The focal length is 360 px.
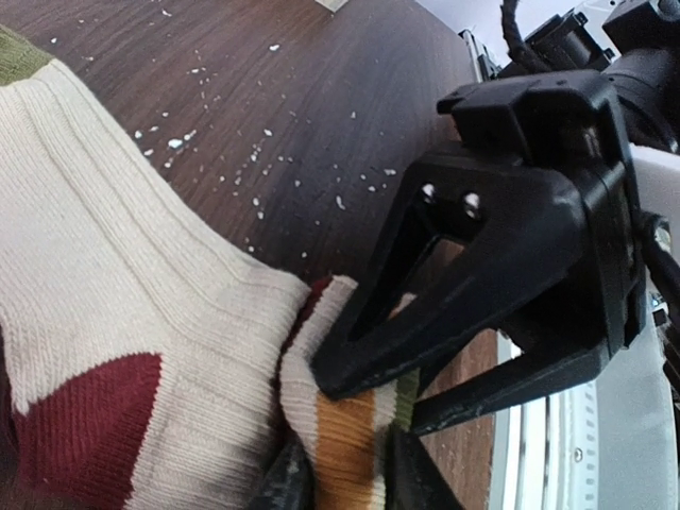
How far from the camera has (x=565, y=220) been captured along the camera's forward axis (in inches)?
2.56

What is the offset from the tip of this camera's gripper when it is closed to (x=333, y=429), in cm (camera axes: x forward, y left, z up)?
(-1.2, 0.5, 1.2)

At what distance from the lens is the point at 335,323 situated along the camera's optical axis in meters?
0.103

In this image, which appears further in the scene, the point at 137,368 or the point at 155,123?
the point at 155,123

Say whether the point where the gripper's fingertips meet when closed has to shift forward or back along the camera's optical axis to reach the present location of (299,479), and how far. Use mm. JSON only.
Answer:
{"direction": "back", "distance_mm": 24}

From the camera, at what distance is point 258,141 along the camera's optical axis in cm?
14.7

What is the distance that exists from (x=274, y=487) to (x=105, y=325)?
0.058m

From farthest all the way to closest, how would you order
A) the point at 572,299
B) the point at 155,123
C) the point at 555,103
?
the point at 155,123, the point at 572,299, the point at 555,103

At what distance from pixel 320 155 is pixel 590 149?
0.396ft

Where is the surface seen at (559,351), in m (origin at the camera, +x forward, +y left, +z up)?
(0.092, -0.062, -0.026)

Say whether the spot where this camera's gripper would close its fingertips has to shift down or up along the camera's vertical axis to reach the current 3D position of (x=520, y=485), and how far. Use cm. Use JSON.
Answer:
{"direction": "down", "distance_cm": 6.2}

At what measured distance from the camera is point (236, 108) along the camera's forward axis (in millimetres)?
147

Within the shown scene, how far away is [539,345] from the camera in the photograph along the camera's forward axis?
9.8 cm

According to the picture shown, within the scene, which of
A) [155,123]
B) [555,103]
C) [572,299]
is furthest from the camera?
[155,123]

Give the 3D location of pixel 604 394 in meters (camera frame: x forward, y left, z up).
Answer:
(0.234, -0.212, -0.108)

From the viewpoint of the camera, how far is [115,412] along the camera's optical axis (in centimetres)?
6.8

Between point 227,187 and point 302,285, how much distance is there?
4.9 centimetres

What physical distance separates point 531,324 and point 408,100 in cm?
19.4

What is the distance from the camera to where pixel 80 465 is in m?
0.056

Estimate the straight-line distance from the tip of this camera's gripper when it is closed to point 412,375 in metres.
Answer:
0.027

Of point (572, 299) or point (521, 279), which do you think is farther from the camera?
point (572, 299)

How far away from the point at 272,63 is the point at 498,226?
0.542 ft

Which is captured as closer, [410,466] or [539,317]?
[410,466]

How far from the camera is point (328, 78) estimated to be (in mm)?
197

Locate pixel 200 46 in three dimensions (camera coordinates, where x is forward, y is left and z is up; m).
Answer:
(0.151, 0.078, 0.114)

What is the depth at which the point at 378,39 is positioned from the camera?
0.872 ft

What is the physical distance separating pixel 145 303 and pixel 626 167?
13.4 centimetres
